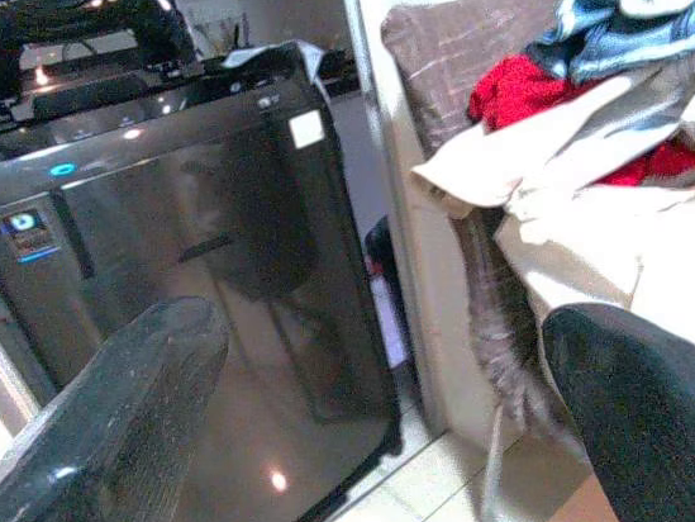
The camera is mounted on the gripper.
Tell me the distance from the viewpoint to pixel (618, 101).
(A) 44.6 cm
(B) 93.9 cm
Answer: A
what depth is pixel (394, 180) at
(A) 88.3 cm
(B) 192.9 cm
Answer: A
does the camera sit more than 120 cm from pixel (474, 93)
(A) Yes
(B) No
Answer: B
Pixel (485, 195) and pixel (75, 318): which of them is farther from the lens?
(A) pixel (75, 318)
(B) pixel (485, 195)
Answer: A
